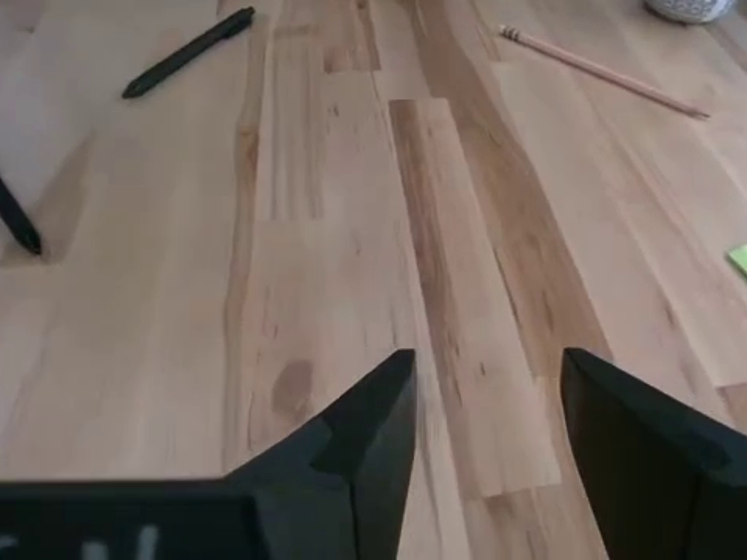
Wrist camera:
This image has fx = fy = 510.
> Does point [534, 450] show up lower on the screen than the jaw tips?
yes
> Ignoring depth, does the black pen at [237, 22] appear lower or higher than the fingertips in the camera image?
higher
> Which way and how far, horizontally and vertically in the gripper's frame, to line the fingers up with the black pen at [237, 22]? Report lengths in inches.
left 7.2, up 4.3
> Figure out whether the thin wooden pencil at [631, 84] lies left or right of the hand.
right
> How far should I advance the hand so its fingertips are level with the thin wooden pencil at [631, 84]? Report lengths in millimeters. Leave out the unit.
329
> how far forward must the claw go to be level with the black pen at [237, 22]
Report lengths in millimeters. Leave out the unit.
356
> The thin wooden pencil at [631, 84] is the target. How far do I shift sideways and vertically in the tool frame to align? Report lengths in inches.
right 5.2, up 2.4
